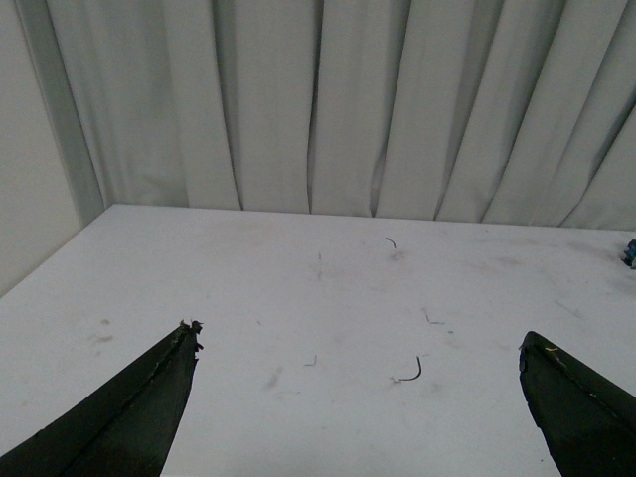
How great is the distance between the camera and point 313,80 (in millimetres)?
569

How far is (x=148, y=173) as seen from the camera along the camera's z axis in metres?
0.686

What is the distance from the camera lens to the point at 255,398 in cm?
38.1

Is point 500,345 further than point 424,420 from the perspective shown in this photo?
Yes

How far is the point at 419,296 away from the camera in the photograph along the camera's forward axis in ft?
1.729

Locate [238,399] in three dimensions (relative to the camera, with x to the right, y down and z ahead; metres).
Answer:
(-0.078, 0.150, 0.380)

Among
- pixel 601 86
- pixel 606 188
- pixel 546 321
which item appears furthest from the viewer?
pixel 606 188

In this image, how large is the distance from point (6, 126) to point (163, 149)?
214 mm

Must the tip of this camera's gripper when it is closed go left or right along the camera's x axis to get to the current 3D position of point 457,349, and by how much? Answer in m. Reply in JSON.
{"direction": "right", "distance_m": 0.148}

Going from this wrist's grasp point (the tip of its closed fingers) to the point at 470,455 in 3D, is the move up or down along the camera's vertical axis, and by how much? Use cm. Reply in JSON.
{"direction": "down", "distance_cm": 16.4}

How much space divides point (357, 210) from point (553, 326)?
1.151ft

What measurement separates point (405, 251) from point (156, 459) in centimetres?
56.5

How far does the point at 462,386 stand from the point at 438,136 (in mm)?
371

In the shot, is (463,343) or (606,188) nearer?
(463,343)

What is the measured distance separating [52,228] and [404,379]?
53.7cm

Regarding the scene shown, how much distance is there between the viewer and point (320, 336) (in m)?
0.459

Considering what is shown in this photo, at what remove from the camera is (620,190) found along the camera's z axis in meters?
0.649

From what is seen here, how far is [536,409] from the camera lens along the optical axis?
0.092 metres

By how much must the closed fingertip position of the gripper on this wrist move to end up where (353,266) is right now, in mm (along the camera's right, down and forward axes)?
(41, 12, 478)

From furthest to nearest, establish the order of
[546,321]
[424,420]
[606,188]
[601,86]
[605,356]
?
[606,188], [601,86], [546,321], [605,356], [424,420]

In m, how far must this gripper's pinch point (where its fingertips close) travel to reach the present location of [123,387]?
0.054

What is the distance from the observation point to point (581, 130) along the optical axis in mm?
587

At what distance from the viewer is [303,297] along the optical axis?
20.41 inches

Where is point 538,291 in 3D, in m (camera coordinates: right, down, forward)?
(0.304, 0.067, 0.546)

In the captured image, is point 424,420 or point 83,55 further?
point 83,55

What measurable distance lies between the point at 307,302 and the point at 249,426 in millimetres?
183

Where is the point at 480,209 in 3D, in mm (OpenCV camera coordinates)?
(283, -61, 694)
